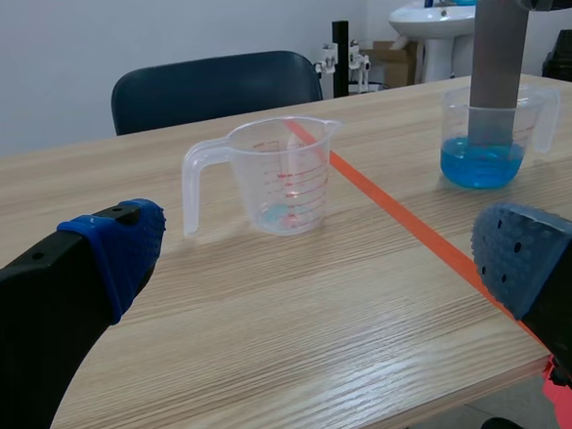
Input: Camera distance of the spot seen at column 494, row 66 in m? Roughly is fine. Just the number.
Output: 0.37
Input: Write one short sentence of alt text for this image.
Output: Two clear plastic measuring cups stand on a wooden table between a gripper's dark fingers.
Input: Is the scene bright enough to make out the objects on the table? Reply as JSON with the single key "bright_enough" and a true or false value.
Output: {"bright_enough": true}
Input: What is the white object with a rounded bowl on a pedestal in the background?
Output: A sink
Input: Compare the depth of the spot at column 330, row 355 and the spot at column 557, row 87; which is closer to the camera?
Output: spot at column 330, row 355
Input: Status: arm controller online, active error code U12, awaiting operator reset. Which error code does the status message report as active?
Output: The active error code is U12.
